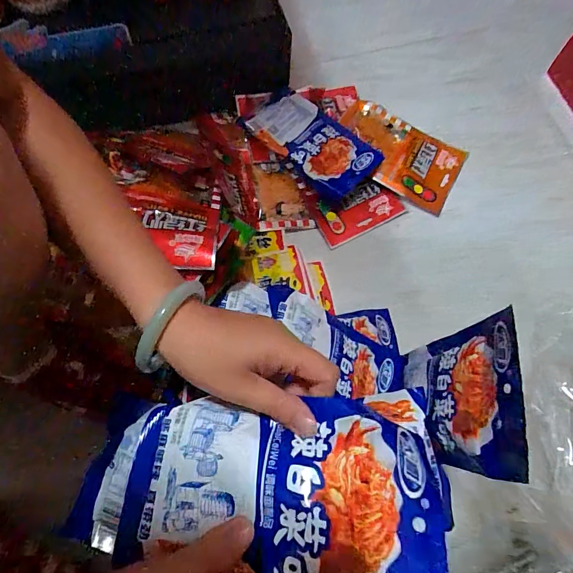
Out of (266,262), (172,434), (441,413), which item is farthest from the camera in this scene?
(266,262)

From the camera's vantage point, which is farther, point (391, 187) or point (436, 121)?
point (436, 121)

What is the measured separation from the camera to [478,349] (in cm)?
36.7

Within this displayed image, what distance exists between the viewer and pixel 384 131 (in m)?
0.652

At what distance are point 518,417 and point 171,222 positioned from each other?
1.365ft

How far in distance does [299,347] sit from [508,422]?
19.6cm

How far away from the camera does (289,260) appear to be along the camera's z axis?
554 mm

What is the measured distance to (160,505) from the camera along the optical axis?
10.01 inches

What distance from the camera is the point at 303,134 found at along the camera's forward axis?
600 millimetres

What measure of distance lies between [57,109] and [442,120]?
76.7cm

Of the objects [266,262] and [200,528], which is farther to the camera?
[266,262]

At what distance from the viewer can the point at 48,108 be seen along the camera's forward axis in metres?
0.281

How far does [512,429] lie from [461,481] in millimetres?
207

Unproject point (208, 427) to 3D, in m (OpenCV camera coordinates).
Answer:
(-0.055, 0.100, 0.266)

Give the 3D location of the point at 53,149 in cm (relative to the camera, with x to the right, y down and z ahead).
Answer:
(-16.9, -9.9, 27.2)

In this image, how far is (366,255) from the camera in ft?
1.946

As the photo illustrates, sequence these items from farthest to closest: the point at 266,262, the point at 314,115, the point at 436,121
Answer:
the point at 436,121 → the point at 314,115 → the point at 266,262

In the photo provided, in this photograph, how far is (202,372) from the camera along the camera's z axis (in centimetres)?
25.9

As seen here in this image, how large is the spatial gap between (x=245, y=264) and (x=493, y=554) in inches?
18.11

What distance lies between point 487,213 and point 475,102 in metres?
0.281

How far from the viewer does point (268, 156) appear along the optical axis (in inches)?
23.60

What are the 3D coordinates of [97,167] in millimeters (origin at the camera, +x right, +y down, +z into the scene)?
(-148, -93, 294)

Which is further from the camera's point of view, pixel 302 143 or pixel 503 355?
pixel 302 143
